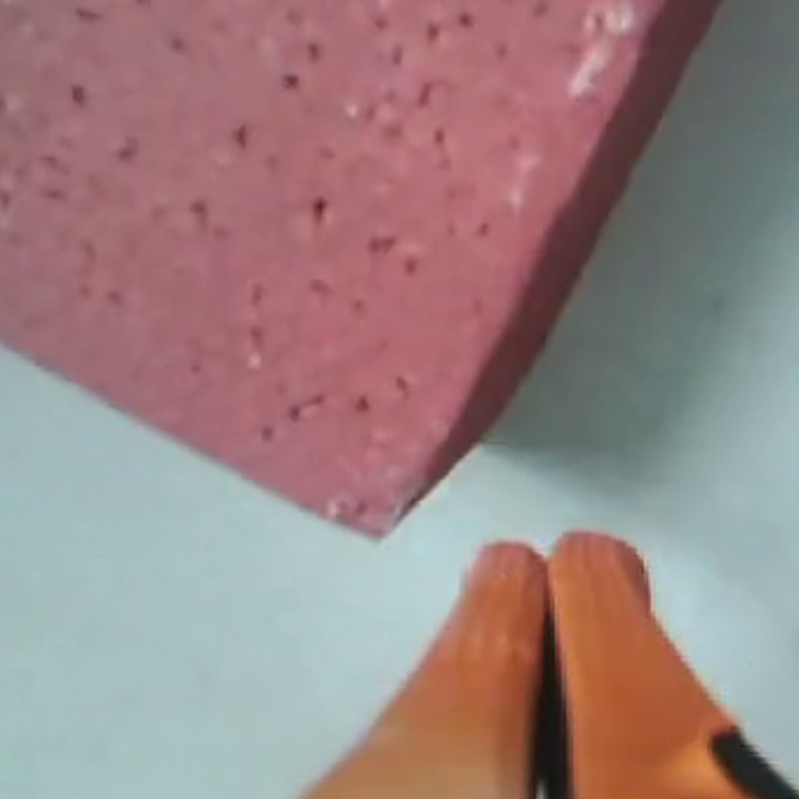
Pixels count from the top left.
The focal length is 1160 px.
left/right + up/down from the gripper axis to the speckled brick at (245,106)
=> left: 3.2 cm, up: 5.0 cm
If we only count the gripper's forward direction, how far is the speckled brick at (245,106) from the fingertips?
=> around 2.1 cm
